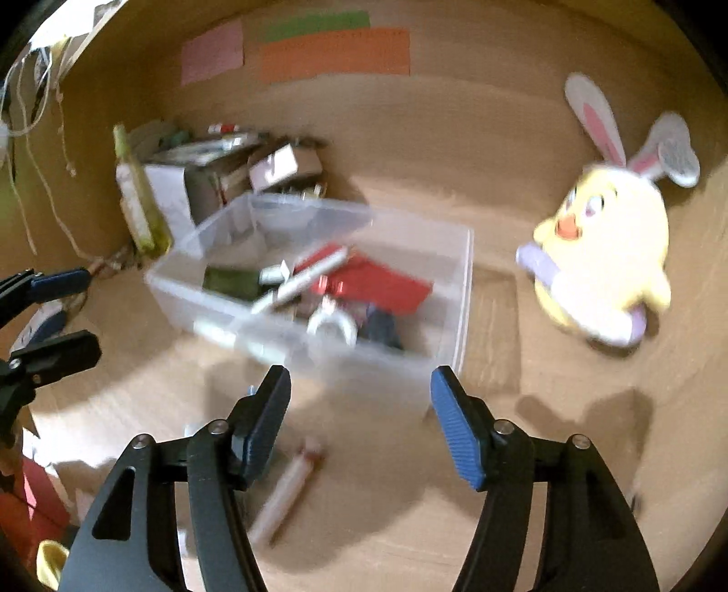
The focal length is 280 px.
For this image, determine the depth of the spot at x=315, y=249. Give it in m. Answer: 0.320m
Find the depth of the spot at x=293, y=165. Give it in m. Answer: 0.300m
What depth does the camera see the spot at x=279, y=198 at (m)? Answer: 0.292m
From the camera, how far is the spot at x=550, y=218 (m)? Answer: 0.291m
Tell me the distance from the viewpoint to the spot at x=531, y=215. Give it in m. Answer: 0.302m
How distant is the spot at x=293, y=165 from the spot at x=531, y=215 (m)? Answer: 0.306m
